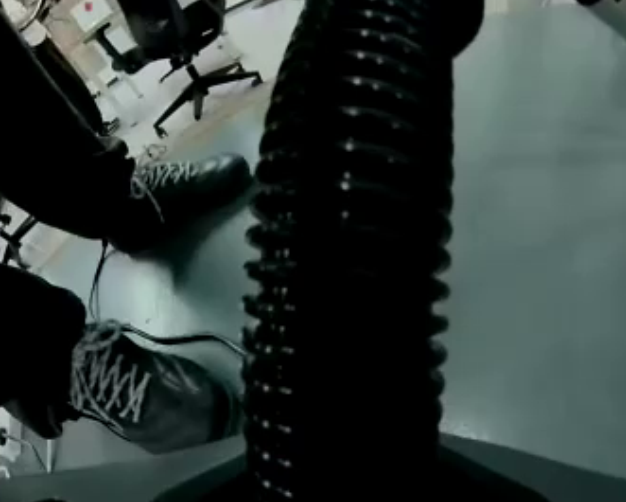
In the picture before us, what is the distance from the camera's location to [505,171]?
1.003ft

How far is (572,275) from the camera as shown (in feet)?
0.695

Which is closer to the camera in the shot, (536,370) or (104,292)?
(536,370)

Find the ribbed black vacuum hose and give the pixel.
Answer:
(347, 275)

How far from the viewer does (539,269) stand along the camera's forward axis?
0.750 ft

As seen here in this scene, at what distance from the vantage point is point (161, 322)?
0.387 m

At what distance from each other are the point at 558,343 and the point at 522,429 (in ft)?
0.276

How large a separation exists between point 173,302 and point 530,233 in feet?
1.529

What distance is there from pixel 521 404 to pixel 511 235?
0.564 ft

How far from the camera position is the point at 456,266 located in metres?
0.264

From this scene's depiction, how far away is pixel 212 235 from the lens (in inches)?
17.21

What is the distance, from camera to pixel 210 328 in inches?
13.45

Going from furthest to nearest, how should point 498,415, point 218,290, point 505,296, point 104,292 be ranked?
point 104,292 → point 218,290 → point 505,296 → point 498,415

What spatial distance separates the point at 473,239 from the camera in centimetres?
27.2

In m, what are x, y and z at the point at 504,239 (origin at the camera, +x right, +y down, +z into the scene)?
(0.198, -0.017, 0.260)

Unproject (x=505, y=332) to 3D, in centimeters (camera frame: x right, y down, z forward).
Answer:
(17.1, 7.0, 21.2)

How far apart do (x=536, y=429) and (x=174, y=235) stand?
55.6 cm
